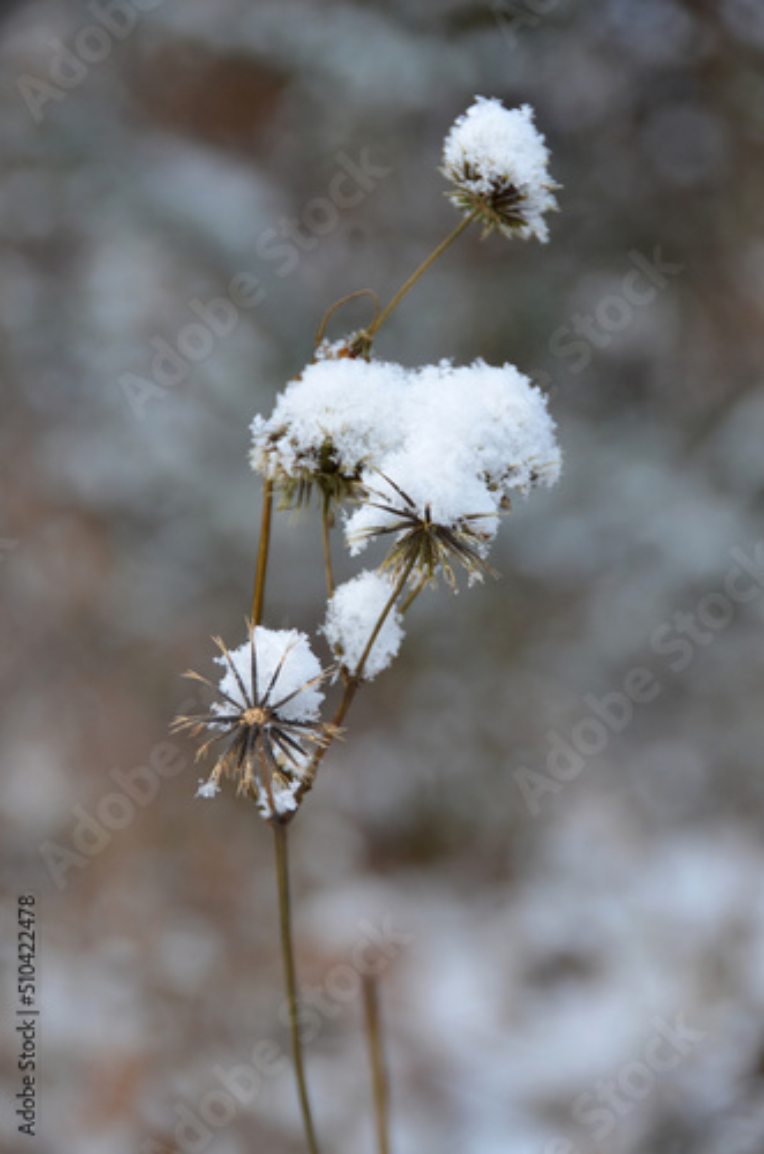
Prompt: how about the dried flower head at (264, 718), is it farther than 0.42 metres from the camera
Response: no

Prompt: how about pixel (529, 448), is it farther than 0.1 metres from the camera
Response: yes

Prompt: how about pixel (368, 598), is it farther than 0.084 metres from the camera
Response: yes

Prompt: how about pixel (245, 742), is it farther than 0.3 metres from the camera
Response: no

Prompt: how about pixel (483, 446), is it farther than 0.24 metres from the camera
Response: no

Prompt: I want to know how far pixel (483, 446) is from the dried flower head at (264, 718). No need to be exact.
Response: around 5 centimetres

